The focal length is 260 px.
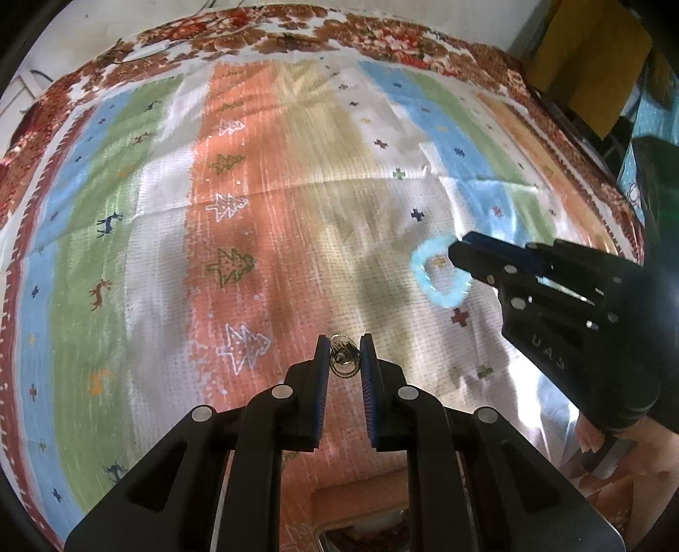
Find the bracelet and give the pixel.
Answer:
[437,276]

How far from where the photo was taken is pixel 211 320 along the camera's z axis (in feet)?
0.597

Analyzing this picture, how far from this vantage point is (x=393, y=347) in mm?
204

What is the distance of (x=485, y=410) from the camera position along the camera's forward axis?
0.215ft

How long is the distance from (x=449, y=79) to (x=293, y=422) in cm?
82.6

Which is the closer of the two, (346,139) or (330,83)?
(346,139)

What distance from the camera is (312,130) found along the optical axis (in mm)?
295

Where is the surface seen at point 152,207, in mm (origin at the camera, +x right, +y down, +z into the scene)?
(-198, -76, 209)

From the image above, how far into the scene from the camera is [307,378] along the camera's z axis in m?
0.089

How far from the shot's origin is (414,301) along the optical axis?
0.740 feet

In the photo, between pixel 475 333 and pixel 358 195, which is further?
pixel 358 195

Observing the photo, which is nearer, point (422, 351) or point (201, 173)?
point (422, 351)

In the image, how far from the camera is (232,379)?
0.168 metres

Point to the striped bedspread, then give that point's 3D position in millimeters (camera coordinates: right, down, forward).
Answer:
(263, 238), at (-72, -37, 223)

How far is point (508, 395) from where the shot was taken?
0.637ft

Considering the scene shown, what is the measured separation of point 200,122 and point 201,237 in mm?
202

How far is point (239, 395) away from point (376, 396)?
5.09 inches

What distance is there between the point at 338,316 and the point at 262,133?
0.245 m

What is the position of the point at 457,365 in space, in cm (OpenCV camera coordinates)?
(10.0, 7.5, 20.7)
